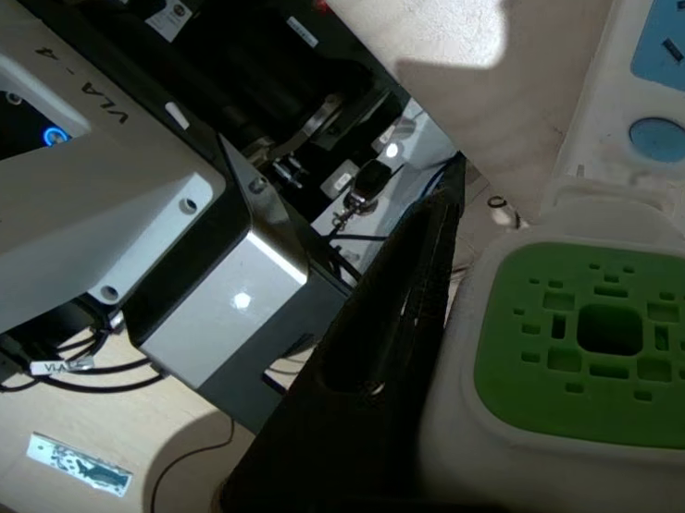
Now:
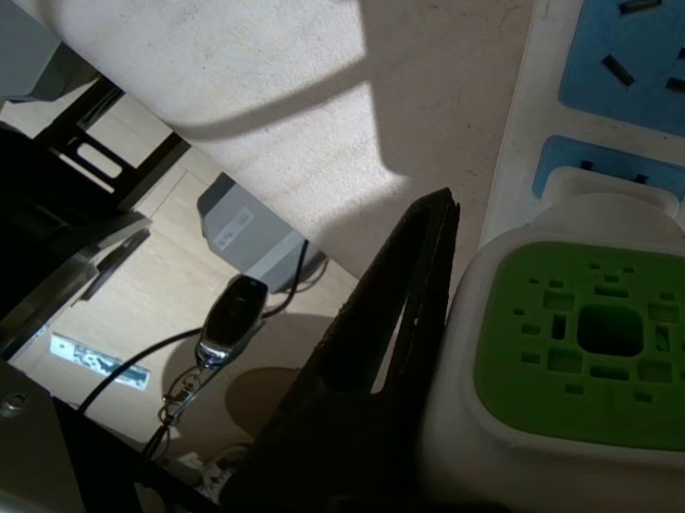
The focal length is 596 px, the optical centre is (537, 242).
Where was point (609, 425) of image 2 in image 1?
on the gripper
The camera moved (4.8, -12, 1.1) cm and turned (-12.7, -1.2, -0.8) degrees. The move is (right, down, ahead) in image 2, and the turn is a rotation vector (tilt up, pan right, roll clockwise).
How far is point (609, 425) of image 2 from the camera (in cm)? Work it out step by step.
Same point in image 1: it moves with the camera, so can't triangulate
Depth: about 7.5 cm
